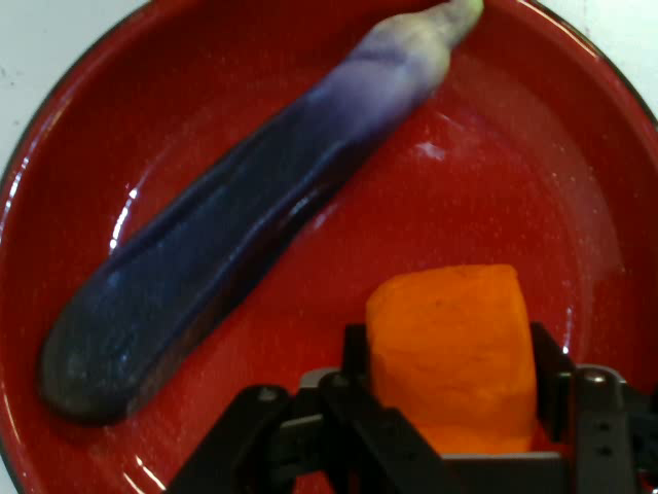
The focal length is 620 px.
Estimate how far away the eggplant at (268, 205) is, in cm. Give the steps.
Physical size ~ 3.7 cm
Edges: (219, 159), (296, 231)
Size in the image = sqrt((296 - 219)**2 + (231 - 159)**2) = 105 px
Distance = focal length * physical size / size in the image = 620 * 3.7 / 105 = 21.8 cm
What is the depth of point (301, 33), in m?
0.23
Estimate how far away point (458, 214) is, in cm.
24.2
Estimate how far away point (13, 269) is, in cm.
21.9
